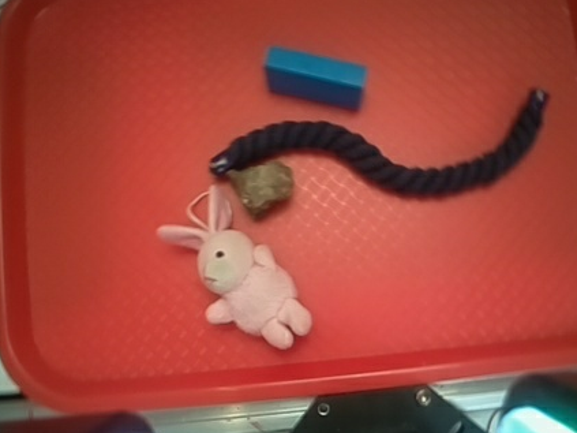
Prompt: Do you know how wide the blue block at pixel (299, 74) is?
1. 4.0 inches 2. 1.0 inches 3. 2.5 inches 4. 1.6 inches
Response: 2. 1.0 inches

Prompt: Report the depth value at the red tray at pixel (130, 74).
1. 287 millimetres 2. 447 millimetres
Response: 1. 287 millimetres

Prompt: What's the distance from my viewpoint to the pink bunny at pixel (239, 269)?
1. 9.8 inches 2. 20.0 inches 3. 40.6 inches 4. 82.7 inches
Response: 1. 9.8 inches

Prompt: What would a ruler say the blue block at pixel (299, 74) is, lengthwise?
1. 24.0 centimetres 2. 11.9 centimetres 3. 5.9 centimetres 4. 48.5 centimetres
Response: 3. 5.9 centimetres

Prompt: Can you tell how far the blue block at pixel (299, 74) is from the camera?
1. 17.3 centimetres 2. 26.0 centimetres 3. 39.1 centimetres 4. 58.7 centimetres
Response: 2. 26.0 centimetres

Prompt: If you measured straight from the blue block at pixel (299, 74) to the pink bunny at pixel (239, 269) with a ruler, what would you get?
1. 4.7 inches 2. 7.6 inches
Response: 1. 4.7 inches

